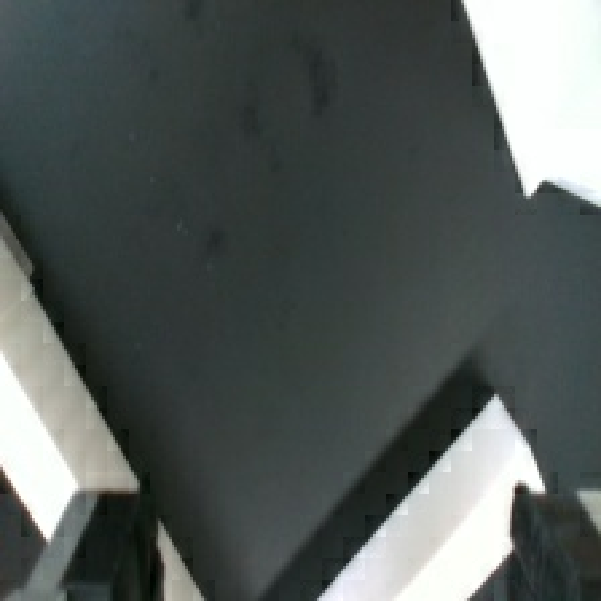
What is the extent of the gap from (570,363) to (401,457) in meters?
0.09

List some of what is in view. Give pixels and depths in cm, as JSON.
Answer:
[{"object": "housing", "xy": [403, 524], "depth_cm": 20.4}]

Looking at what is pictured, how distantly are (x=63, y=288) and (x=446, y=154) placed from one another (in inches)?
6.77

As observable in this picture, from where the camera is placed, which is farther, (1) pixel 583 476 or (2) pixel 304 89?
(1) pixel 583 476

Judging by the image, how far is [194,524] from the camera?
210mm

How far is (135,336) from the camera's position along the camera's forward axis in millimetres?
193

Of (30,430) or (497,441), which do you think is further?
(497,441)

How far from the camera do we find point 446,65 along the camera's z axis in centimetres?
18.0

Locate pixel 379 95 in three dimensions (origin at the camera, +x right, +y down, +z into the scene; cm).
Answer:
(3.2, -4.8, 18.1)

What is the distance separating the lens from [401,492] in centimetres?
21.2

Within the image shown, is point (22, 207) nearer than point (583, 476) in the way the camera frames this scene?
Yes

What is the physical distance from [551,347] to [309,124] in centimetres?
13.0

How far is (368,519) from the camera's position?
21.4 cm

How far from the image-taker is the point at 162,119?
0.584 feet

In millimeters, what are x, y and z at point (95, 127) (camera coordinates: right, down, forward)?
(-87, -39, 177)

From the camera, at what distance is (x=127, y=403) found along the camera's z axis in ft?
0.65

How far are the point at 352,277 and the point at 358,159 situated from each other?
30 millimetres

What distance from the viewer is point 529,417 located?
0.21 meters
